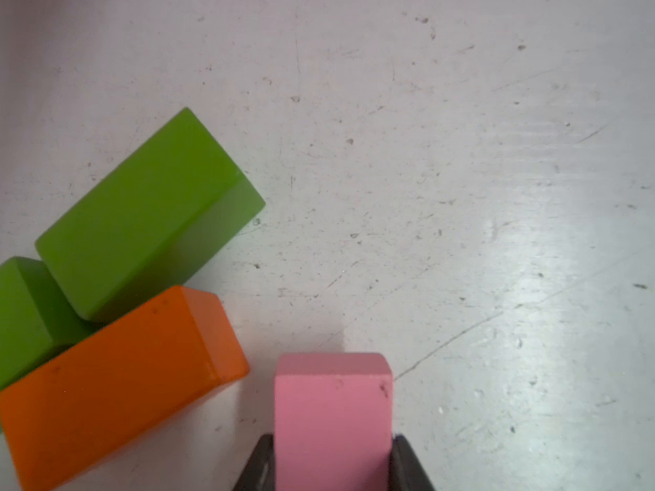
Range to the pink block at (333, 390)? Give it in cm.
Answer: 8.4 cm
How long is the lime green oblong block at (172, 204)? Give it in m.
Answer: 0.059 m
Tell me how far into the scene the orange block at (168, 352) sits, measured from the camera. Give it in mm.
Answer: 96 mm
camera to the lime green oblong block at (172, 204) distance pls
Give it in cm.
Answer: 10.2 cm
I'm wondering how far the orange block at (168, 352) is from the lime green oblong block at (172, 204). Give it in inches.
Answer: 1.5 in
